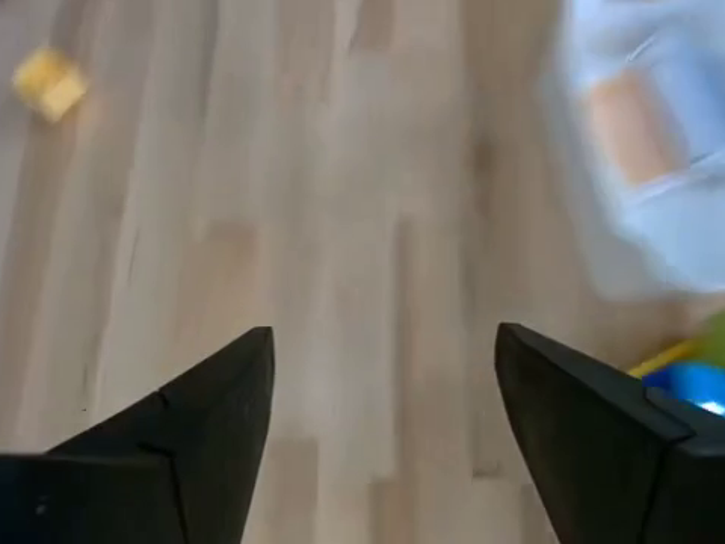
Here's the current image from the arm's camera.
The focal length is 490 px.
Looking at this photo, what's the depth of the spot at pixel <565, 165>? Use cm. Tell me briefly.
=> About 32.7 centimetres.
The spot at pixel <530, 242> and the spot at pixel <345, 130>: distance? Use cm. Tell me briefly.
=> roughly 14.3 centimetres
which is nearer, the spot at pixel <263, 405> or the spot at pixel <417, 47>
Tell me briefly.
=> Looks like the spot at pixel <263, 405>.
